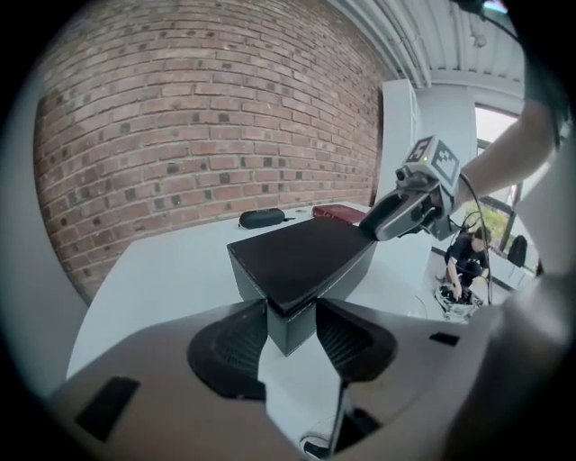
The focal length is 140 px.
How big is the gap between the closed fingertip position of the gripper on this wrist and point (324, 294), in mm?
31

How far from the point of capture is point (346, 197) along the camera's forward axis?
3.317 ft

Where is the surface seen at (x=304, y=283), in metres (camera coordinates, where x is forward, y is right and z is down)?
(0.119, 0.014, 0.048)

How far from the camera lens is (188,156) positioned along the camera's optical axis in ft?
1.252

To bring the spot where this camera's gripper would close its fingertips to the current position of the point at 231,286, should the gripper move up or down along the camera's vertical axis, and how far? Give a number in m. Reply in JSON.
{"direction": "down", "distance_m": 0.049}

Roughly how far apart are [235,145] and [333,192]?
677 mm

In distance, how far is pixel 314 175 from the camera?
744mm

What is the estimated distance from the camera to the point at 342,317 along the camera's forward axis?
76 millimetres

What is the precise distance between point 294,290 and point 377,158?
5.066 feet

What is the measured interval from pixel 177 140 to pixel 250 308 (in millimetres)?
570

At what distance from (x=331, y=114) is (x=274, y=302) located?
97.1 centimetres

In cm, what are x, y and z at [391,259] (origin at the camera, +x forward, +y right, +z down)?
(29.5, 26.1, 7.5)

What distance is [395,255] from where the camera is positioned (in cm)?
31.3

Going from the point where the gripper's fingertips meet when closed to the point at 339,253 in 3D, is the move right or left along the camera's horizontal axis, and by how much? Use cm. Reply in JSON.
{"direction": "right", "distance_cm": 5.1}

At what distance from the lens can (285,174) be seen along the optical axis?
638 millimetres

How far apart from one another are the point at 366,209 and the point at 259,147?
672mm

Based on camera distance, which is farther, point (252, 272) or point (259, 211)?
point (259, 211)

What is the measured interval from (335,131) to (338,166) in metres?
0.229

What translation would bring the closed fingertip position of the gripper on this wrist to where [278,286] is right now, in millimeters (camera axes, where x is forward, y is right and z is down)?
(6, -17, -3)

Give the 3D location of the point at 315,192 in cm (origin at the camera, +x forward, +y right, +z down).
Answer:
(79.6, 16.0, -23.3)

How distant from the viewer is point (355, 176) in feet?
3.215

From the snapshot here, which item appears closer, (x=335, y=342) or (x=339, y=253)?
(x=335, y=342)

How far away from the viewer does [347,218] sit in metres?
0.432

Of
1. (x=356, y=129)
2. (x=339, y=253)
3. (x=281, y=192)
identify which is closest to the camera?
(x=339, y=253)

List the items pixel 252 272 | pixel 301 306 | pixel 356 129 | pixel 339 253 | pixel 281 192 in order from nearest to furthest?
pixel 301 306 → pixel 252 272 → pixel 339 253 → pixel 281 192 → pixel 356 129

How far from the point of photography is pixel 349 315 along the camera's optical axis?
2.92 inches

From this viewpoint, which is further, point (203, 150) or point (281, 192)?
point (281, 192)
